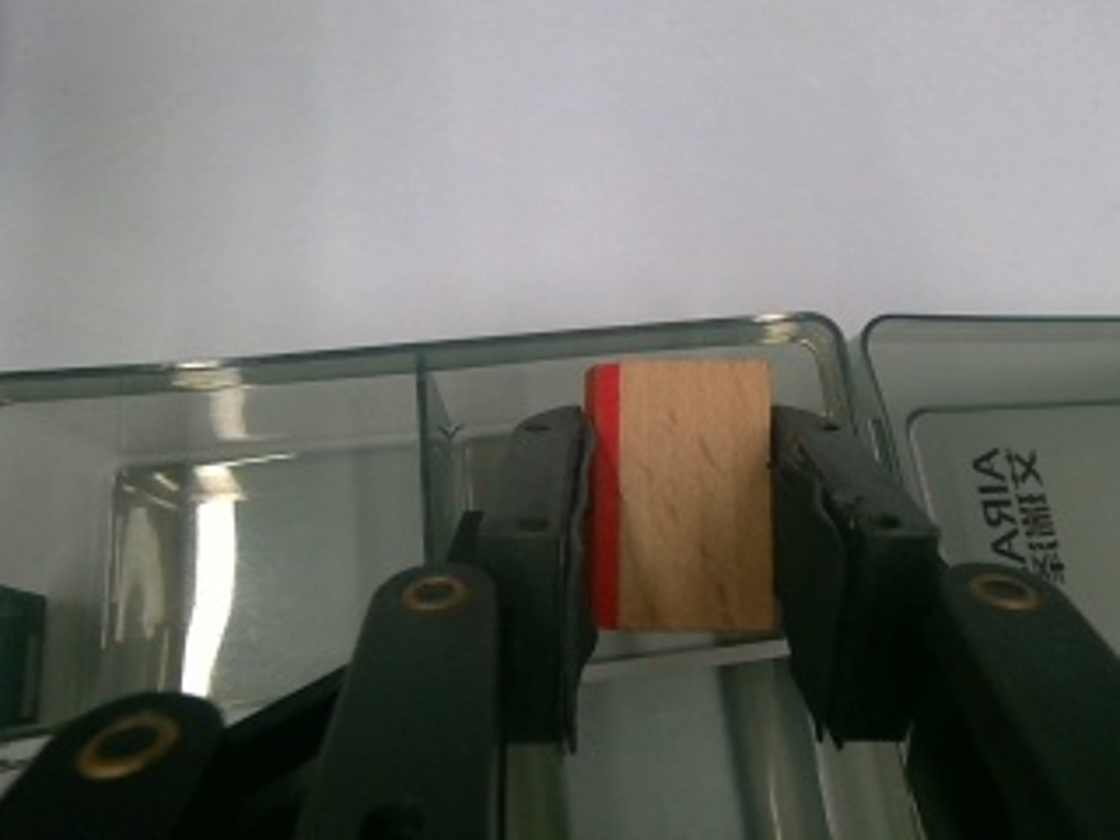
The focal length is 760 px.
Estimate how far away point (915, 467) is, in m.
0.138
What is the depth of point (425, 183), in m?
0.167
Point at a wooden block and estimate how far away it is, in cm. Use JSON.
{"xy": [680, 411], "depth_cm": 8.2}
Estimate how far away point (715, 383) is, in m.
0.082
